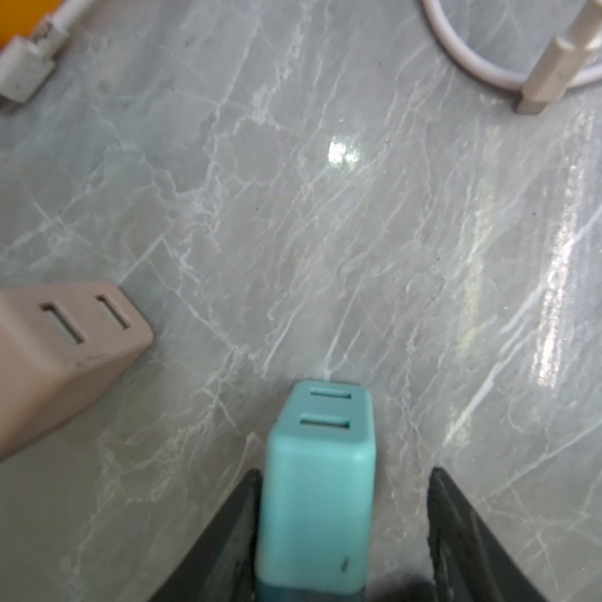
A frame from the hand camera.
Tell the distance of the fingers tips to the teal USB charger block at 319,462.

30 millimeters

